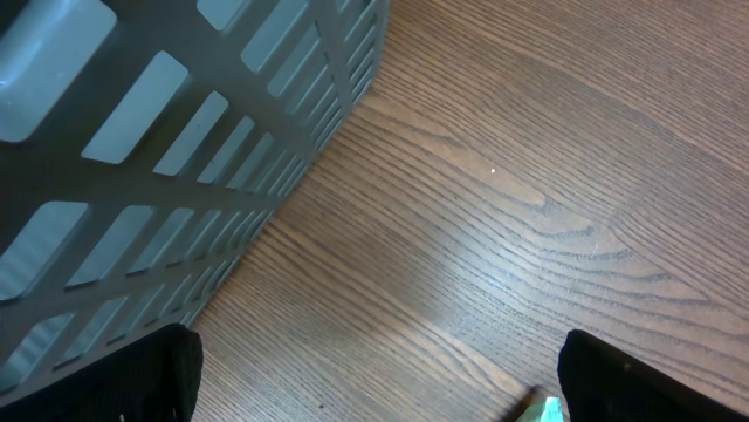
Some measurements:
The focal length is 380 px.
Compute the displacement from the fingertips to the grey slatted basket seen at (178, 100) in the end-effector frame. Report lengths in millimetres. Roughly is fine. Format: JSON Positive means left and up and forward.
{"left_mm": 52, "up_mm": 54, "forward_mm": 34}
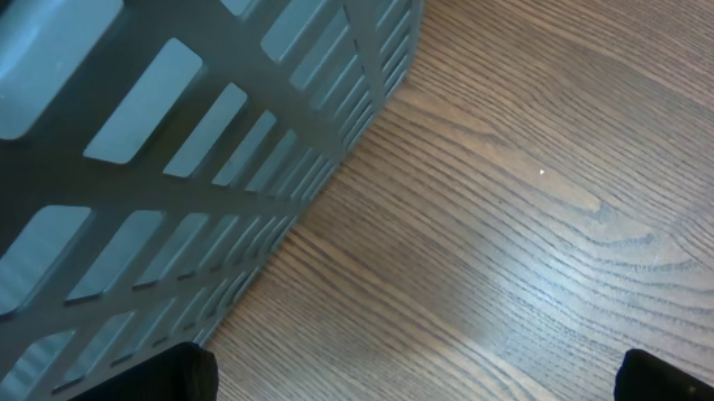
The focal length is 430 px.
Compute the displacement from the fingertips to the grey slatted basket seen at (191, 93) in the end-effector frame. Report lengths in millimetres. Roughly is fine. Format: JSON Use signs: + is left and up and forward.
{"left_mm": 52, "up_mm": 54, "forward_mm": 33}
